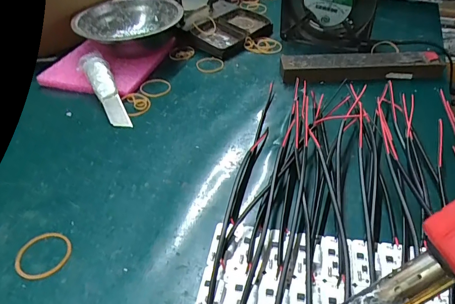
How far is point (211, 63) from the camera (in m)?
0.44
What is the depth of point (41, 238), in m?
0.24
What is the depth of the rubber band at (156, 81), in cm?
40.1
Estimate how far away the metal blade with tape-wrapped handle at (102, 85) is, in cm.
37.3
